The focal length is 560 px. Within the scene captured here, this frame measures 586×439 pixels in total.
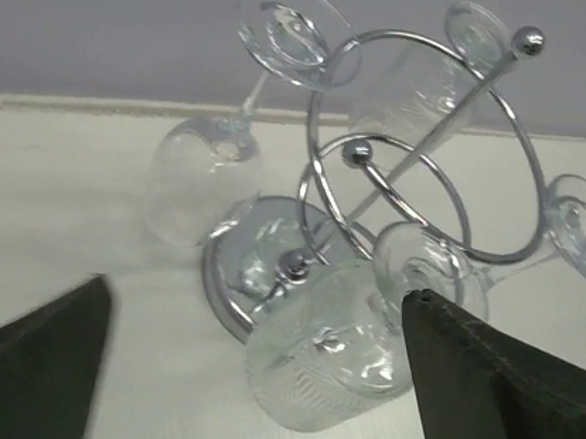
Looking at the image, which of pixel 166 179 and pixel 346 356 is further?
pixel 166 179

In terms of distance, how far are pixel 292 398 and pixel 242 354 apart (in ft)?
0.636

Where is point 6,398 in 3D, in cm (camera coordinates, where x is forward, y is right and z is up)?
(9.2, -4.9, -3.1)

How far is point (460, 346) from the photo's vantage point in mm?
109

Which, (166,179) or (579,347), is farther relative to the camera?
(579,347)

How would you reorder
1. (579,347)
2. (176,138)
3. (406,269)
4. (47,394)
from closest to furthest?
(47,394)
(406,269)
(176,138)
(579,347)

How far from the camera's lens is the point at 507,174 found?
0.688 m

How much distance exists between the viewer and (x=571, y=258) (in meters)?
0.306

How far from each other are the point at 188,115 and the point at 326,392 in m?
0.360

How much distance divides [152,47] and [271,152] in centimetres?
15.2

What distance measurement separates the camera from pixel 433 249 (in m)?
0.231

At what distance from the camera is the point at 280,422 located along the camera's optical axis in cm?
27.8

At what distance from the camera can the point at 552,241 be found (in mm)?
304

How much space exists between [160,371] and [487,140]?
1.630 ft

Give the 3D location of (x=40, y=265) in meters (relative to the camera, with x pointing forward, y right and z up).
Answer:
(0.414, -0.192, -0.035)

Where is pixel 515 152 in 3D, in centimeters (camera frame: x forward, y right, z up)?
(71.6, 28.5, 8.6)

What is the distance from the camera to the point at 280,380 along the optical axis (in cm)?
26.0

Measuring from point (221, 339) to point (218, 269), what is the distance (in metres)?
0.056

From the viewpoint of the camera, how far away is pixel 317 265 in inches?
19.70

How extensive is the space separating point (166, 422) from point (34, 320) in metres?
0.316

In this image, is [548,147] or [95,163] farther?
[548,147]

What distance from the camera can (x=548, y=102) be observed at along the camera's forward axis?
685mm

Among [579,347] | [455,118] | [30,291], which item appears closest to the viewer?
[455,118]
